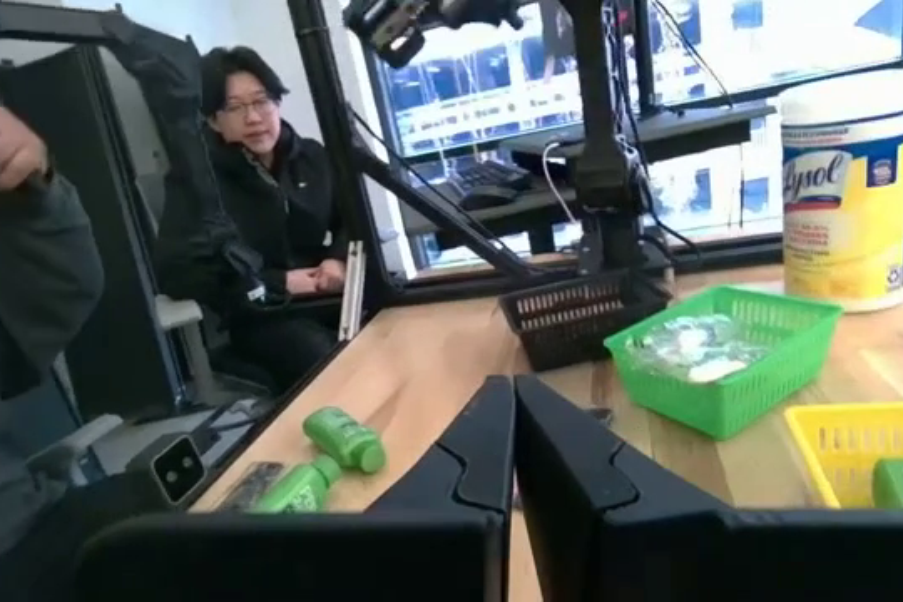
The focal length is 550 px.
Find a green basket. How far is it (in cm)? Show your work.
Pixel: (651, 387)
Edge pixels: (638, 403), (834, 305)
Size in the image = √((834 - 638)² + (403 - 305)²) = 219 px
Actual size ≈ 16.8 cm
Depth = focal length × actual size / size in the image = 550 × 16.8 / 219 = 42.2 cm
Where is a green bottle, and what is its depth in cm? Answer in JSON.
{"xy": [350, 442], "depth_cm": 43.5}
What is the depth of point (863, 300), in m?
0.51
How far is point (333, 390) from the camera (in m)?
0.59
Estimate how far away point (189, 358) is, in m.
1.66
